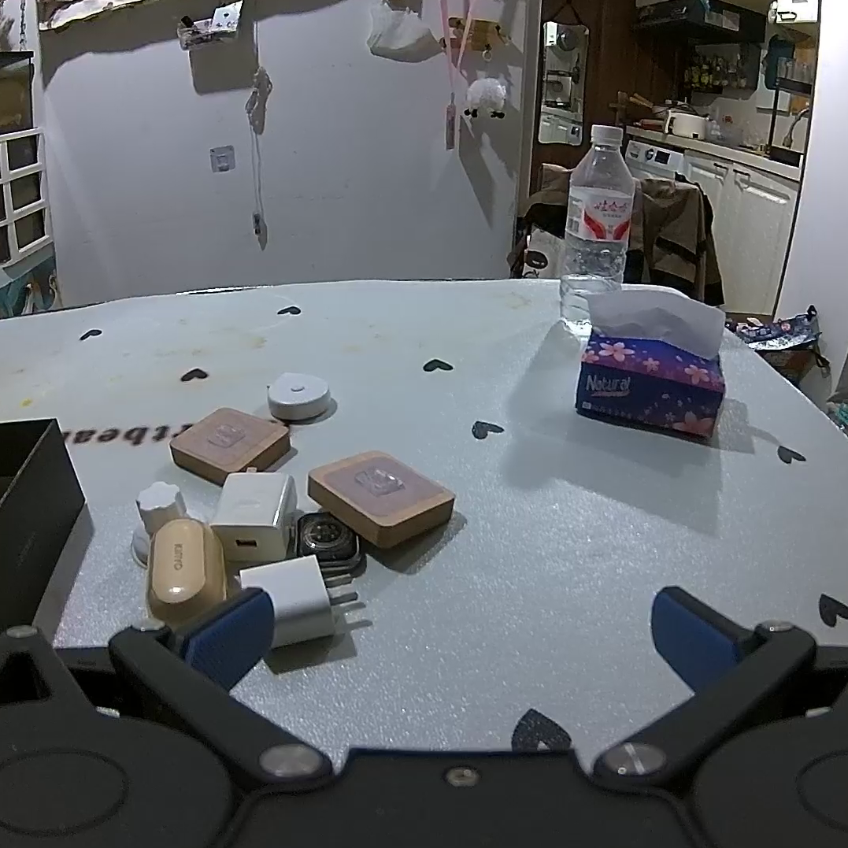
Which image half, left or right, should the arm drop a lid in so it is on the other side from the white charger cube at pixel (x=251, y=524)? right
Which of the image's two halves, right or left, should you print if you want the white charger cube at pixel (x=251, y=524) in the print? left
